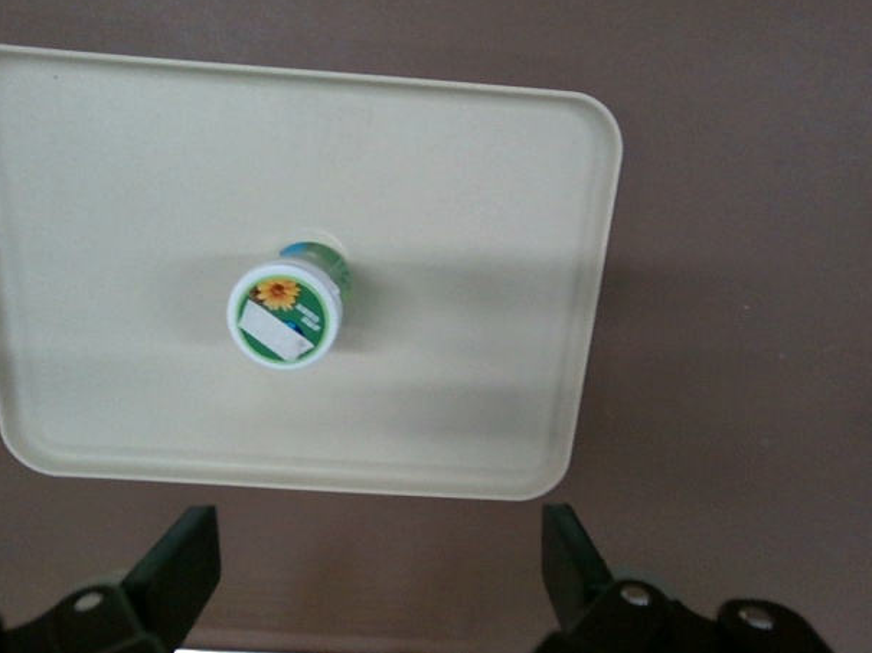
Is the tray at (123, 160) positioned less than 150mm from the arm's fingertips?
no

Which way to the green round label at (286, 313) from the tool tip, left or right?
left

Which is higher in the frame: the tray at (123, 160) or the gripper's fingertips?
the tray at (123, 160)

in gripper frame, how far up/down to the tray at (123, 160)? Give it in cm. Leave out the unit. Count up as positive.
12.4

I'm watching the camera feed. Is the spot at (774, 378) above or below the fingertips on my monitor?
above

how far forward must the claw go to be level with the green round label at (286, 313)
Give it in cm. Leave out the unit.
12.1

